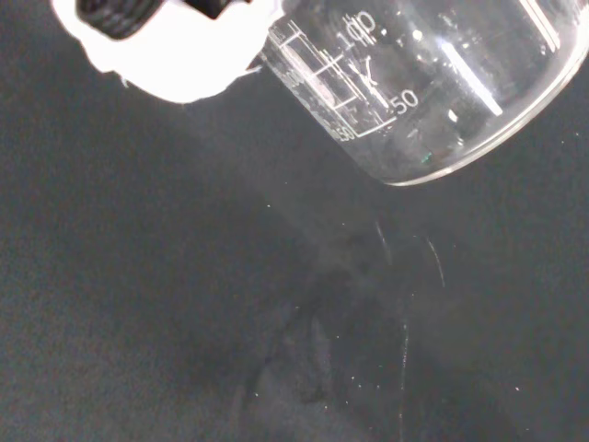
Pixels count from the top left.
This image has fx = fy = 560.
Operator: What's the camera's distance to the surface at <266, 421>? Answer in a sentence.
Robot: Looking through the camera, the surface at <266, 421> is about 0.291 meters away.
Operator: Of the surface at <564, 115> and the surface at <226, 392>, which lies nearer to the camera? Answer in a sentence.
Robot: When the surface at <564, 115> and the surface at <226, 392> are compared by distance to the camera, the closer is the surface at <226, 392>.
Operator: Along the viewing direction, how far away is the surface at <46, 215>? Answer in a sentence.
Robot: The surface at <46, 215> is at a depth of 0.255 meters.
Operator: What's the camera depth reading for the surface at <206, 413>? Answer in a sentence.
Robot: The surface at <206, 413> appears at a camera distance of 0.280 meters.
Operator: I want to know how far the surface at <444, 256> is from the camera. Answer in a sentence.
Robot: From the viewpoint of this photo, the surface at <444, 256> is 0.335 meters away.
